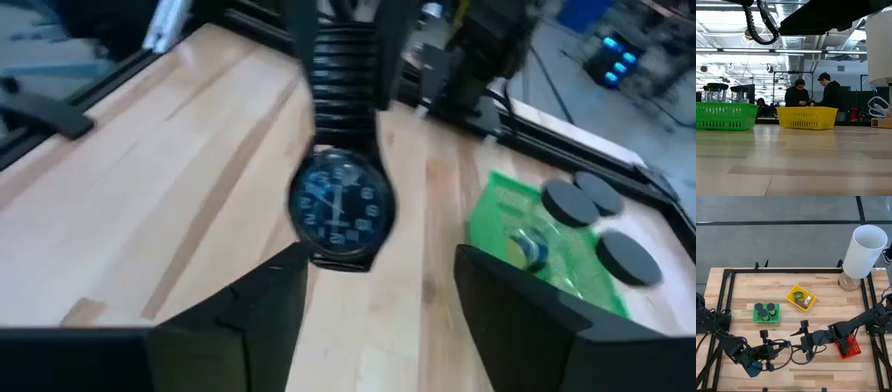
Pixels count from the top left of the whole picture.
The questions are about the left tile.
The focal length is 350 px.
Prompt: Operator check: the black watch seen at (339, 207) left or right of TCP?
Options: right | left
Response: left

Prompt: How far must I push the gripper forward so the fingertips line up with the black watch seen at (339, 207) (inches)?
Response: 0.2 in

